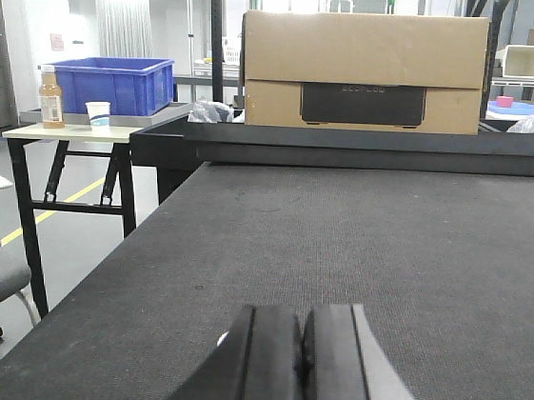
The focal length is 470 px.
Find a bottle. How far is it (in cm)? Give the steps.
Pixel: (51, 106)
Endpoints: (49, 64), (53, 128)
Span in pixels = √((53 - 49)² + (128 - 64)²) = 64 px
Actual span ≈ 20.9 cm
Distance from the camera = focal length × actual span / span in pixels = 470 × 20.9 / 64 = 153.5 cm
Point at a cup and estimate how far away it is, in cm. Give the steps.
Pixel: (98, 110)
Endpoints: (98, 102), (98, 130)
Span in pixels = 130 - 102 = 28 px
Actual span ≈ 9.9 cm
Distance from the camera = focal length × actual span / span in pixels = 470 × 9.9 / 28 = 166.2 cm
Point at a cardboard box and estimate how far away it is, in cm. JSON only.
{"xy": [337, 70], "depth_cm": 94.3}
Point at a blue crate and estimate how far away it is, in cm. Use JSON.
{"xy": [136, 85], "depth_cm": 159.3}
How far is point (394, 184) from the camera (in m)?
0.808
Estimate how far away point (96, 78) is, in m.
1.606
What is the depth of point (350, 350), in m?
0.092
